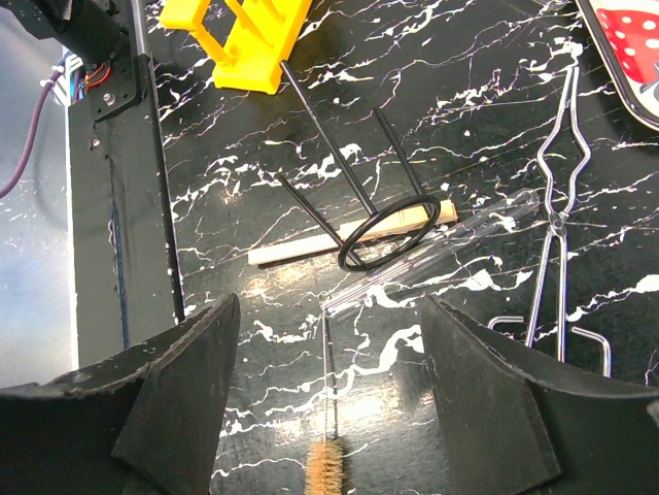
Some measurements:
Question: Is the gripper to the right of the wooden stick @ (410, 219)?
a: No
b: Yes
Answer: a

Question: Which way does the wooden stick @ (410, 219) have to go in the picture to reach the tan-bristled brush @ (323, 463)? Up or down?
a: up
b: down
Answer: b

